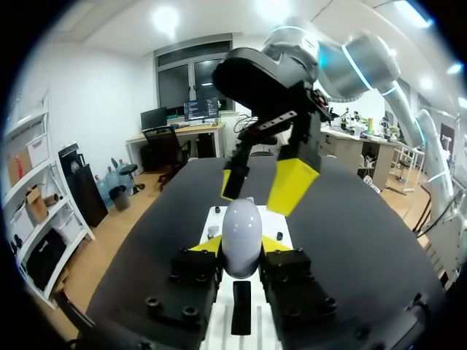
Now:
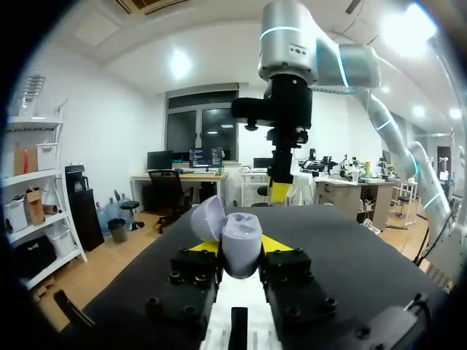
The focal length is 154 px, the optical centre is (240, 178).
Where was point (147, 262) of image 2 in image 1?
[144, 231]
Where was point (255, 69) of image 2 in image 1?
[250, 19]
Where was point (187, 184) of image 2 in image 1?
[183, 138]
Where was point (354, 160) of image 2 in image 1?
[356, 115]
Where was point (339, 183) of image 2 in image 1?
[340, 135]
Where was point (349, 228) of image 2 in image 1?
[354, 185]
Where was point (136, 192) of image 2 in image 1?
[133, 154]
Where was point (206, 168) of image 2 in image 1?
[203, 120]
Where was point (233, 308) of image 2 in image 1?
[235, 283]
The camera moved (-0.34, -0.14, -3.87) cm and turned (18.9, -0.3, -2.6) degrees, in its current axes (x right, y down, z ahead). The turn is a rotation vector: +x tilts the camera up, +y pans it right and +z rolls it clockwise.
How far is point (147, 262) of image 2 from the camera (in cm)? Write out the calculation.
Match in image 1: (144, 231)
Lens distortion: too large to triangulate
Depth by eye: about 26.3 cm
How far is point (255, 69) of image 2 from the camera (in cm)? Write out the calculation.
Match in image 1: (250, 19)
Lens distortion: too large to triangulate
Depth by eye: about 211.1 cm
